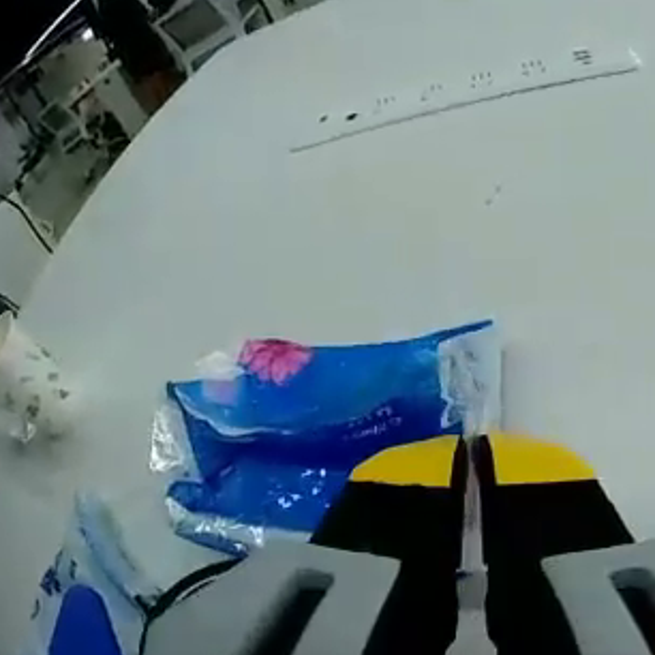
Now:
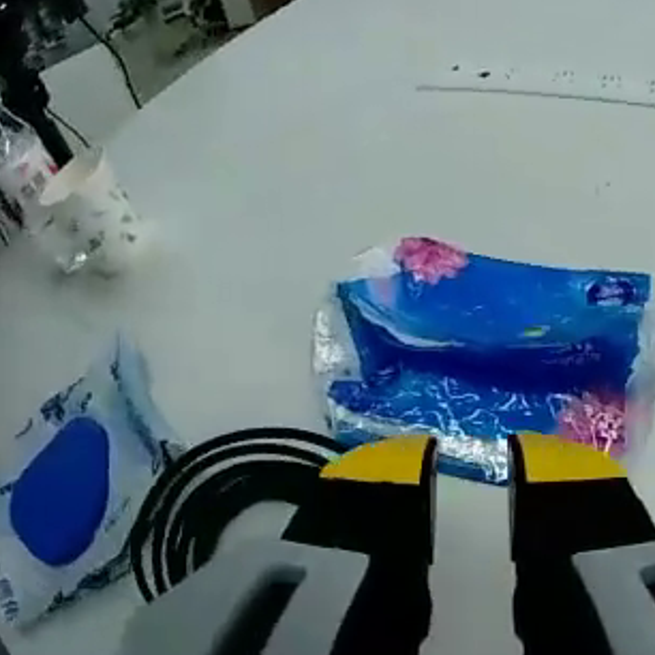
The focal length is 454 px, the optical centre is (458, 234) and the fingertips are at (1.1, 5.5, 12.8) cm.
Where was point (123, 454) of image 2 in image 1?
[118, 613]
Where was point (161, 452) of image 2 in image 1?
[139, 605]
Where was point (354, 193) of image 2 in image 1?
[253, 283]
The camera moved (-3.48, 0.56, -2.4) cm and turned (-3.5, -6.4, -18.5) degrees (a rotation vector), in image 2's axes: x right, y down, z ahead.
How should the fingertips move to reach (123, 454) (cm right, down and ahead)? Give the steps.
Match in image 1: (118, 613)
Lens distortion: too large to triangulate
Depth: about 16.8 cm
Right of the camera: about -17.7 cm
Down from the camera: about 11.6 cm
From the fingertips = (right, down, depth) - fingertips = (-17.7, 11.6, 16.8) - (1.1, 5.5, 12.8) = (-18.8, 6.1, 4.0) cm
Between the fingers? no
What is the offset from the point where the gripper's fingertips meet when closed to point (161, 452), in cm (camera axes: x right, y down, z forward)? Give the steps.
Match in image 1: (139, 605)
Lens distortion: too large to triangulate
Depth: about 17.0 cm
Right of the camera: about -14.8 cm
Down from the camera: about 10.9 cm
From the fingertips = (right, down, depth) - fingertips = (-14.8, 10.9, 17.0) - (1.1, 5.5, 12.8) = (-15.9, 5.4, 4.2) cm
Between the fingers? no
